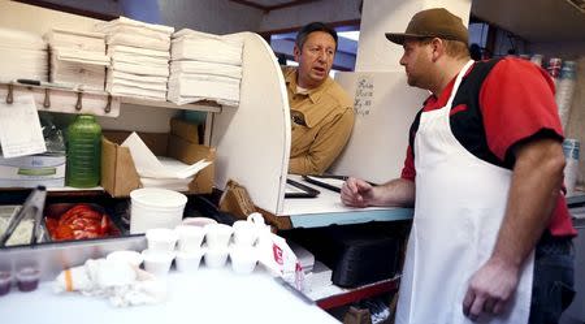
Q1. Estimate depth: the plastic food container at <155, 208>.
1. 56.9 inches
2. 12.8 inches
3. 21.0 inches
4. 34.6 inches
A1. 1

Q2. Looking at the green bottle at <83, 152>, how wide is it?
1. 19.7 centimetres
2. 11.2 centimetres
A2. 2

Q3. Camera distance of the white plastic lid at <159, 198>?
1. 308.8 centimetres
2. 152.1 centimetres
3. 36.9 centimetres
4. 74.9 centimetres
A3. 2

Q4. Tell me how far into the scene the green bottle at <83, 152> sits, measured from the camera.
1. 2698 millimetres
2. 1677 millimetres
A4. 2

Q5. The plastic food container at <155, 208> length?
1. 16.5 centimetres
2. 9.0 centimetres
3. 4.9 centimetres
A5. 1

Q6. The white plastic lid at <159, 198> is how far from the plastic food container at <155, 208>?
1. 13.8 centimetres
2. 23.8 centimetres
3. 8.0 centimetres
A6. 3

